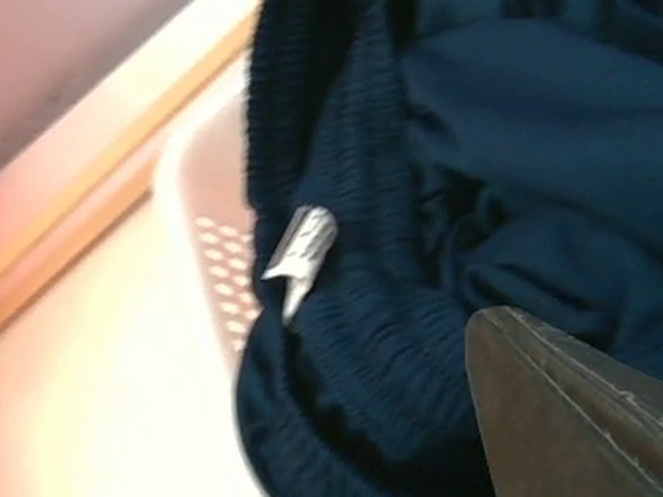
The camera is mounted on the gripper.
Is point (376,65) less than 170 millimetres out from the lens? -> no
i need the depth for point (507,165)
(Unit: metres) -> about 0.26 metres
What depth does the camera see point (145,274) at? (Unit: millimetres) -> about 533 millimetres
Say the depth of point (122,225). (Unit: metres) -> about 0.57 metres
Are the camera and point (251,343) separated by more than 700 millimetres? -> no
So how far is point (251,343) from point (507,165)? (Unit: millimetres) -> about 113 millimetres
